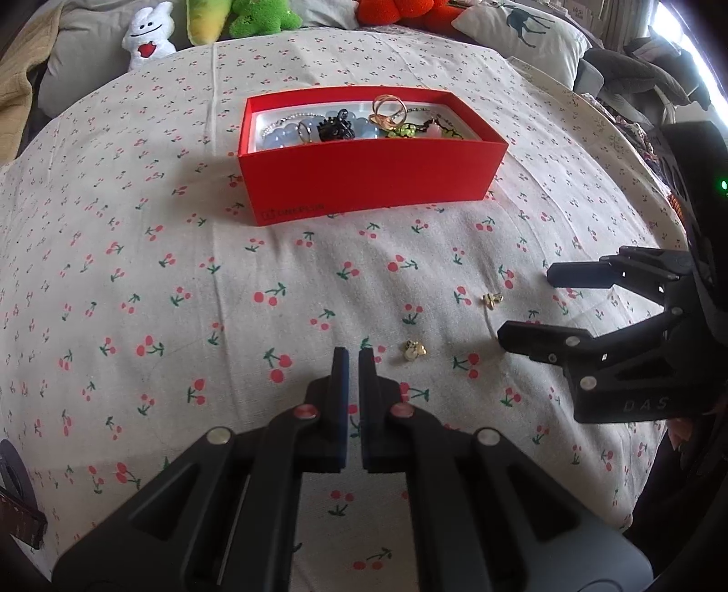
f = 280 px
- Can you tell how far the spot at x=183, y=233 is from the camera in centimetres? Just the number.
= 15.8
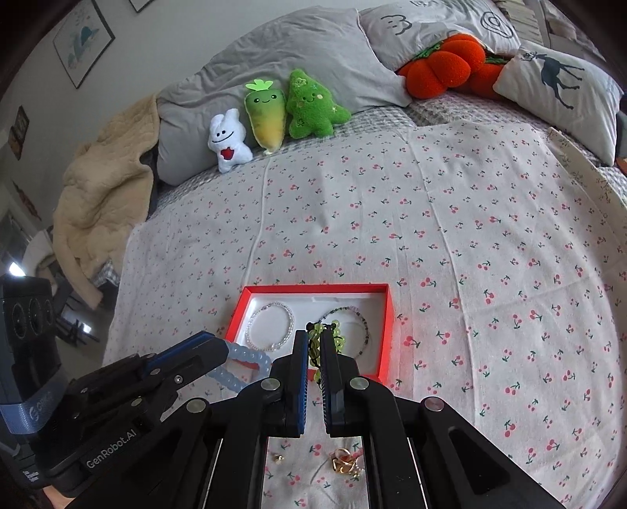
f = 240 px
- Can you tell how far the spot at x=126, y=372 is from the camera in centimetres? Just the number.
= 11.4
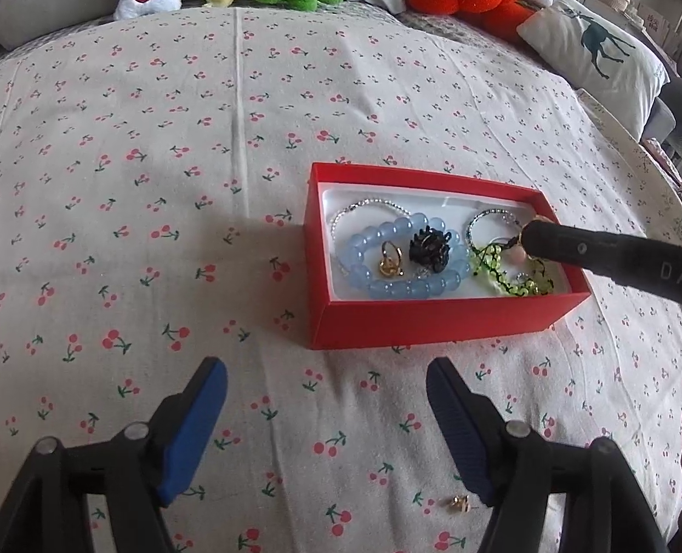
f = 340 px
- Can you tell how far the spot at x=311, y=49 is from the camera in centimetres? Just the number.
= 31.7
